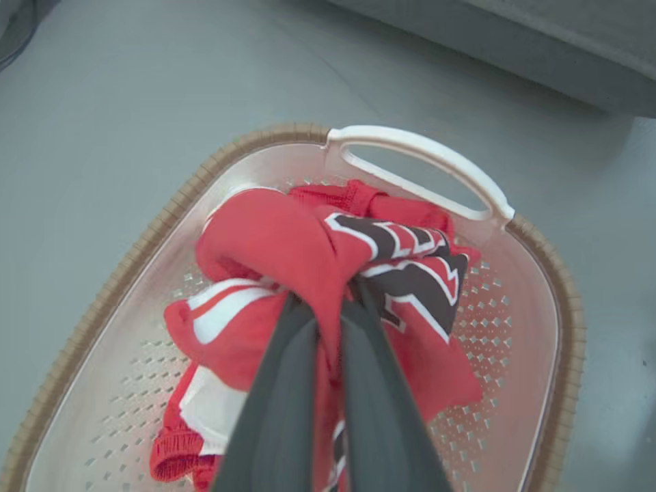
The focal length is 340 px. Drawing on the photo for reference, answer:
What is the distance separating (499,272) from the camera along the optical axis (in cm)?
19.8

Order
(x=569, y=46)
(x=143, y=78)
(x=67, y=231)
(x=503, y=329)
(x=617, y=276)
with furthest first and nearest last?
(x=143, y=78) → (x=67, y=231) → (x=617, y=276) → (x=569, y=46) → (x=503, y=329)

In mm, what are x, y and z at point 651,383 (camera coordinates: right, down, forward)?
(299, 127, 291)

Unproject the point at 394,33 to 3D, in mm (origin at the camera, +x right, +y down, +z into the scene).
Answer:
(82, -262, 397)

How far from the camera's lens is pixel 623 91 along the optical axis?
0.27m

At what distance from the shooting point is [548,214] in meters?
0.33

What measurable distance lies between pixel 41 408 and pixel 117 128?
1.038 feet

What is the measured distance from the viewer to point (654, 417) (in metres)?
0.28

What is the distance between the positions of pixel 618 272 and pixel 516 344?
0.22 m

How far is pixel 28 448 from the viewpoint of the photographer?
6.96 inches

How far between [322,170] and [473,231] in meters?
0.10

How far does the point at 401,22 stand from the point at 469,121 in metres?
0.13

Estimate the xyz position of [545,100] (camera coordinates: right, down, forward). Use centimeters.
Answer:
(24.6, -16.5, 36.0)

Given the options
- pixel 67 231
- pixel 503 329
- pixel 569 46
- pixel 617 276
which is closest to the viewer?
pixel 503 329

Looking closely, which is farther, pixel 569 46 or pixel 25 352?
pixel 25 352

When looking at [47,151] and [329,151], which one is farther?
[47,151]

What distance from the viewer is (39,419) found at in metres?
0.18

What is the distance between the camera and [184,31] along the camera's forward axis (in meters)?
0.41

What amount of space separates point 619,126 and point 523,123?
0.11 meters

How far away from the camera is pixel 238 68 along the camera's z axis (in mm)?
398

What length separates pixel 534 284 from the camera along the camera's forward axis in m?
0.18

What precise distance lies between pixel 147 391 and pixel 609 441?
1.292ft

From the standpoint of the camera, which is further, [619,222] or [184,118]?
[184,118]
